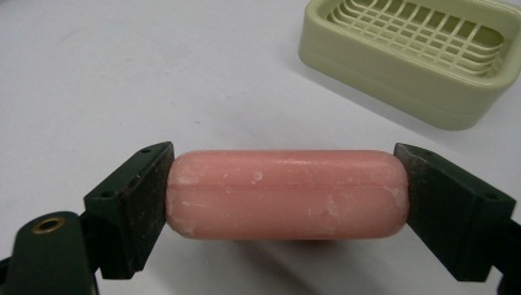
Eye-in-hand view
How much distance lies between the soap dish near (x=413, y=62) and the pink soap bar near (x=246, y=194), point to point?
12.1 centimeters
